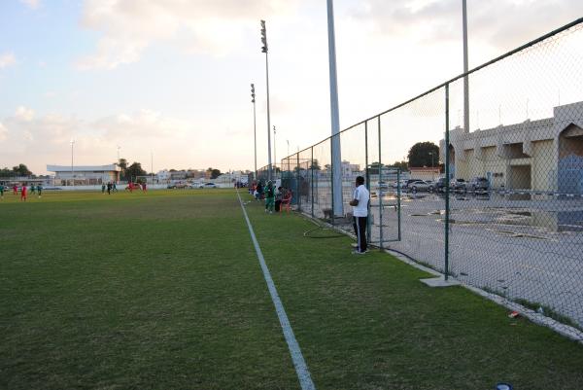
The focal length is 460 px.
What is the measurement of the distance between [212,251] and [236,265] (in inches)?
81.5

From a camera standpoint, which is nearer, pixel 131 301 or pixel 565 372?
pixel 565 372

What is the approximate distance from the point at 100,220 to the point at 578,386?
20008 mm

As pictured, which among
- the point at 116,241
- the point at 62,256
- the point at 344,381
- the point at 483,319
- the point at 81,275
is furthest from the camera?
the point at 116,241

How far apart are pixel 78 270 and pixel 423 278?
21.3 ft

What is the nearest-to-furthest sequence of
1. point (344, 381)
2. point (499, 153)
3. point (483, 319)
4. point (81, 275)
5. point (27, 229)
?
1. point (344, 381)
2. point (483, 319)
3. point (499, 153)
4. point (81, 275)
5. point (27, 229)

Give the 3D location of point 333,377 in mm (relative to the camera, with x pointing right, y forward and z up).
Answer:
(367, 4000, -1587)

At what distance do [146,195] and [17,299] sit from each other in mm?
46156

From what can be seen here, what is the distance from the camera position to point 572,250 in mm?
10664

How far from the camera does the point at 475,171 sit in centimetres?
727

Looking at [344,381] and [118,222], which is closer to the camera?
[344,381]

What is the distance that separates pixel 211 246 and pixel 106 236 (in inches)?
182

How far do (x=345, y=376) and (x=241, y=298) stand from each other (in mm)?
2932

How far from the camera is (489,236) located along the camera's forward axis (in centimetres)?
1305

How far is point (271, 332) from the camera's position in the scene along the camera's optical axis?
520cm

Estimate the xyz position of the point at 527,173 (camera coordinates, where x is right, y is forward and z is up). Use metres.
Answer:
(3.37, 6.59, 0.31)

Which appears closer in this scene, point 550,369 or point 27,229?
point 550,369

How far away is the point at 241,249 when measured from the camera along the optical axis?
11148 mm

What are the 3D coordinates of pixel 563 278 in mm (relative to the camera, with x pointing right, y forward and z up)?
(4733, 8023, -1456)

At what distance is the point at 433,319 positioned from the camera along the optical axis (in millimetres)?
5504

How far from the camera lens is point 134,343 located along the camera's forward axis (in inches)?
195

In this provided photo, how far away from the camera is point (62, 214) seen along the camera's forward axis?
2462 centimetres

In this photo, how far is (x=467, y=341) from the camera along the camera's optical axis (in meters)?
4.77
